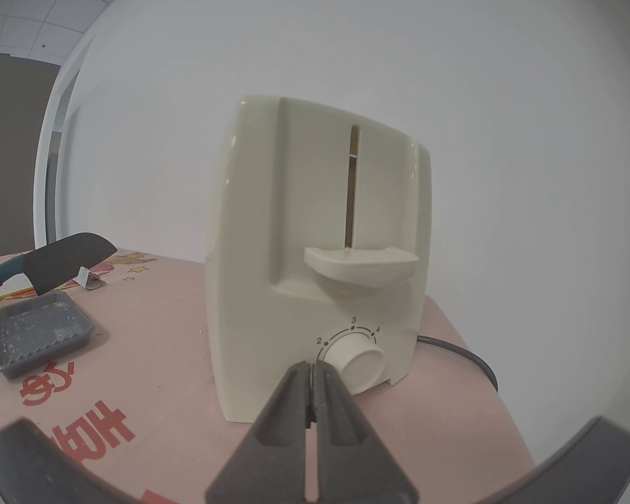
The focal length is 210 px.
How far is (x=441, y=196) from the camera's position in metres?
0.281

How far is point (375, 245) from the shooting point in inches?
4.03

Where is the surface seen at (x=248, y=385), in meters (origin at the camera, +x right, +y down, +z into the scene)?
(-0.030, 0.060, 0.081)

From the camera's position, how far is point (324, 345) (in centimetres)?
9.1

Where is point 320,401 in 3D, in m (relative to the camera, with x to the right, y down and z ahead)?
(0.002, 0.051, 0.062)

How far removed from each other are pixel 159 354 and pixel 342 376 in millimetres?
144

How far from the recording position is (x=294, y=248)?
8.5 centimetres

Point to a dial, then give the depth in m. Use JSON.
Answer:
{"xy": [360, 364], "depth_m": 0.087}

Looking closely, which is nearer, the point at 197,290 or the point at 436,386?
the point at 436,386

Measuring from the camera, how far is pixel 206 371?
123 mm

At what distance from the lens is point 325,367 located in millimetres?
81

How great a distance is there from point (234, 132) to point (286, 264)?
0.183ft

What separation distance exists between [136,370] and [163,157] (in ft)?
1.673

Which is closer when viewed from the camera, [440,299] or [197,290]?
[197,290]

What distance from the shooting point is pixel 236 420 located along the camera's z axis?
0.275 ft

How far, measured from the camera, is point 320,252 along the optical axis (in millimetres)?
82

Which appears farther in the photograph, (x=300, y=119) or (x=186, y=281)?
(x=186, y=281)

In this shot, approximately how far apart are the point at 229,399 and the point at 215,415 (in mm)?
27
